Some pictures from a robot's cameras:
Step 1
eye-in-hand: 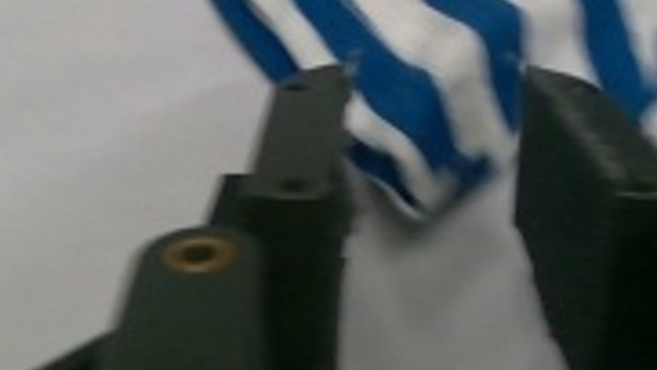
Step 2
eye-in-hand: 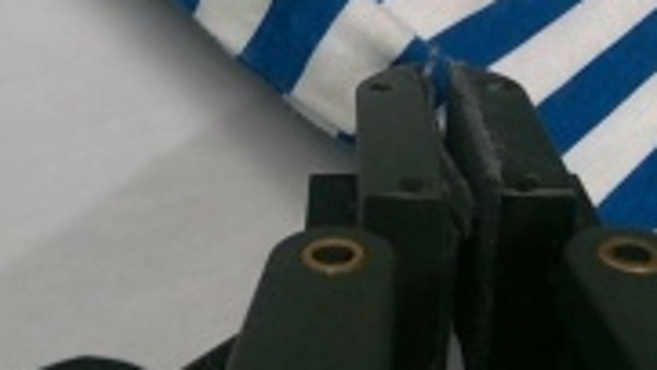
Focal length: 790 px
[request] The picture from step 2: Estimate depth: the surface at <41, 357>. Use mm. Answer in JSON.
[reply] {"answer_mm": 104}
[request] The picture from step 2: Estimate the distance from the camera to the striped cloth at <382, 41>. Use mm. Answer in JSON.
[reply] {"answer_mm": 109}
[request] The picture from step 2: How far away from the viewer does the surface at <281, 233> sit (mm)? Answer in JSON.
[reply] {"answer_mm": 116}
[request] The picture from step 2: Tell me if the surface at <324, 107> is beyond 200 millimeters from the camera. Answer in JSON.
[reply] {"answer": false}
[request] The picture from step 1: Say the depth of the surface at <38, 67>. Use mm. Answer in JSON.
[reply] {"answer_mm": 121}
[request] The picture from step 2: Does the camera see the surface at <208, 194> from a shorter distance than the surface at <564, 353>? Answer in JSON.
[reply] {"answer": false}
